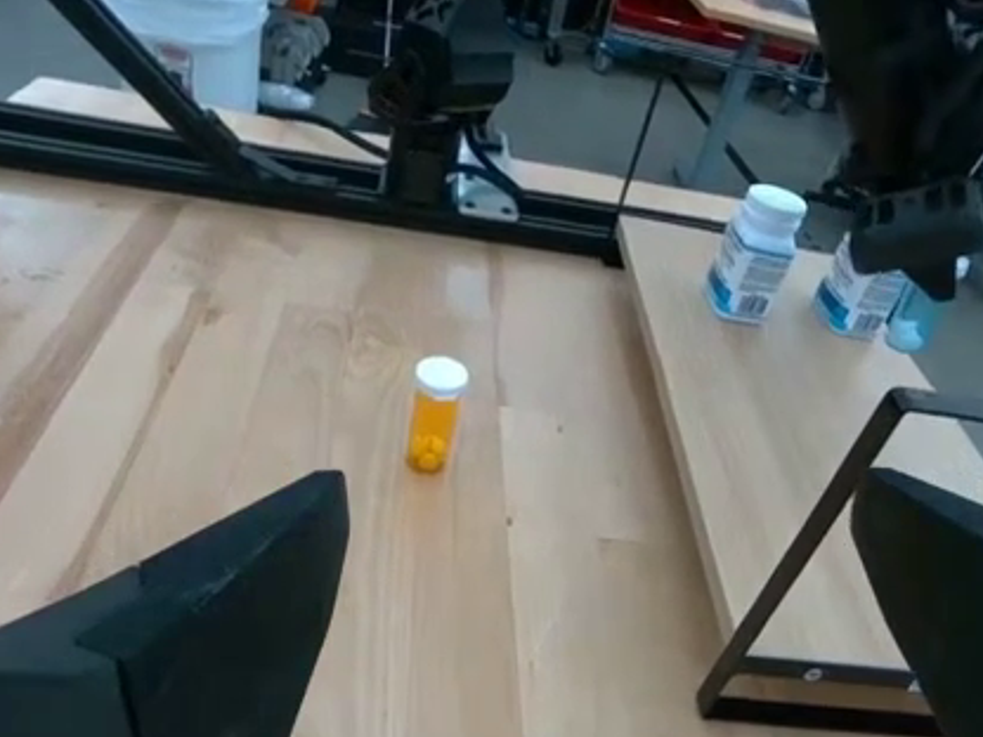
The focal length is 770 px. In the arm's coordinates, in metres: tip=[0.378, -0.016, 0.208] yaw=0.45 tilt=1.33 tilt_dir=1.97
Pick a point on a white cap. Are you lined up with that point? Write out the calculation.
White cap: at (443, 374)
Spot straight below the gripper: below the image
Error right in the image ≈ -0.023 m
Error up in the image ≈ 0.232 m
Image right, in the arm's axes = (cos(yaw), sin(yaw)) = (cos(0.45), sin(0.45)) = (0.900, 0.435)
Image up, in the arm's axes = (-sin(yaw), cos(yaw)) = (-0.435, 0.900)
Move = error right · image right + error up · image up = -0.023 · (0.900, 0.435) + 0.232 · (-0.435, 0.900) = (-0.122, 0.199) m
Goal = tip + move = (0.378, -0.016) + (-0.122, 0.199) = (0.256, 0.183) m
Length of the move = √((-0.122)² + 0.199²) = 0.233 m
Lined up (within 0.02 m)? 0.233 ≥ 0.02, so no
